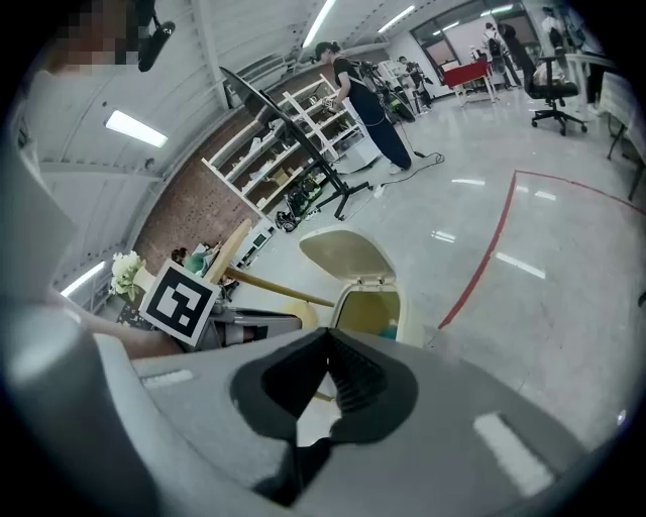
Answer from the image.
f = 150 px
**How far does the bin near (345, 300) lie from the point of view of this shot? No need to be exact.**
About 46 cm.

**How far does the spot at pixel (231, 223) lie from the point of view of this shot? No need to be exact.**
About 308 cm.

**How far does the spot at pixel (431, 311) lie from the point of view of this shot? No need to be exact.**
About 59 cm.

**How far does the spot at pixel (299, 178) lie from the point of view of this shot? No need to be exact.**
About 315 cm.

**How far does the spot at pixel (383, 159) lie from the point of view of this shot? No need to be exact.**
About 207 cm.

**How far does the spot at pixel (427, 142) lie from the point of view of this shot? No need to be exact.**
About 155 cm.

